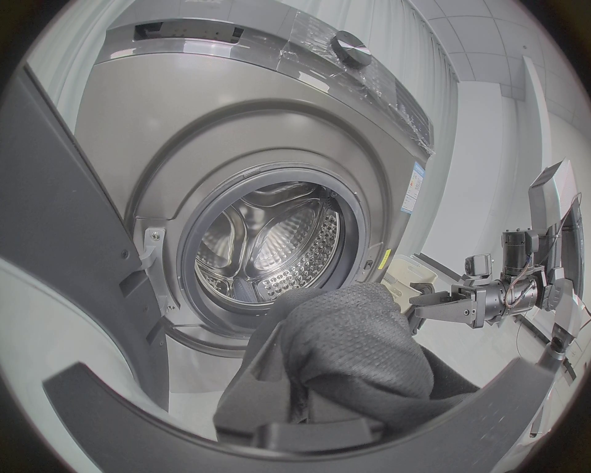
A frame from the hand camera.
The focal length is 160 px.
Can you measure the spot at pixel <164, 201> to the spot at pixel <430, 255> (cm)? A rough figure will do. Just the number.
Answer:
276
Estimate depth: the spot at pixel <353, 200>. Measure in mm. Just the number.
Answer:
240
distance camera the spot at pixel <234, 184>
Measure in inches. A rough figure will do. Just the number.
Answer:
6
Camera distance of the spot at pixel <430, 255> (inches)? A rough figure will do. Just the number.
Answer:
74
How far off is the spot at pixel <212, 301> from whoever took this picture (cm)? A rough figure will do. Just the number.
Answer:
26
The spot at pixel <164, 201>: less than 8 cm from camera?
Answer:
Nope.
